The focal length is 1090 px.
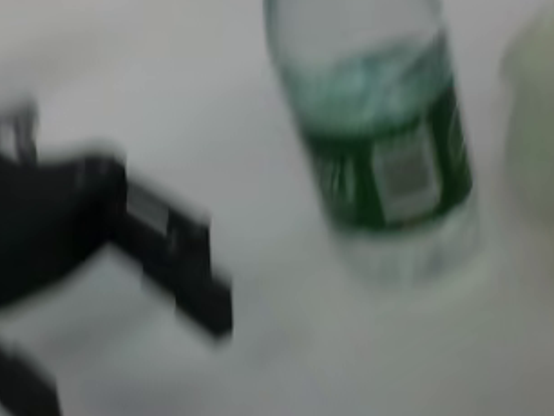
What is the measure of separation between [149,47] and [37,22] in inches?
3.64

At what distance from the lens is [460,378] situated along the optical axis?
1.225 ft

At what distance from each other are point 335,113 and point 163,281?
85 millimetres

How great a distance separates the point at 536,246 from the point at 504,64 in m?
0.070

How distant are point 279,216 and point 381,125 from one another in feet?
0.361

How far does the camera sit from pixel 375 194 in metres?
0.382

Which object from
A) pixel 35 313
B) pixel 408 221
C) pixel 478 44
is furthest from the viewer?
pixel 478 44

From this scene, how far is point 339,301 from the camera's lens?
416 millimetres

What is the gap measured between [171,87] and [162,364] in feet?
0.633

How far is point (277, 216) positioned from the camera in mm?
463

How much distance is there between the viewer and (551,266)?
1.324 ft

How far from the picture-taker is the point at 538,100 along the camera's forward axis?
40.5 centimetres

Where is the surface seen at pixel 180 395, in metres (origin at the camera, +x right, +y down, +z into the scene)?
(-0.036, 0.069, 0.399)

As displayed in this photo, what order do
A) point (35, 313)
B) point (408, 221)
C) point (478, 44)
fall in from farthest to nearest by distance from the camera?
point (478, 44) > point (35, 313) > point (408, 221)

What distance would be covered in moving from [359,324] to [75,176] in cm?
12.9

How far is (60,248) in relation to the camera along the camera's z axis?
1.068 feet

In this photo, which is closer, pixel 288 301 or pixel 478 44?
pixel 288 301

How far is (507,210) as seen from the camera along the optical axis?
0.432m

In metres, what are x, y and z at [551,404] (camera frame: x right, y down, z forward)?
(0.089, 0.064, 0.357)

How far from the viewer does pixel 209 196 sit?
1.595ft

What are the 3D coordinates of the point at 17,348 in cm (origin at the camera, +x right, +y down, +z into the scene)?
(-10.5, 5.7, 44.0)

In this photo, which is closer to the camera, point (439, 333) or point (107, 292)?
point (439, 333)

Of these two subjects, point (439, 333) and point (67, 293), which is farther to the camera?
point (67, 293)
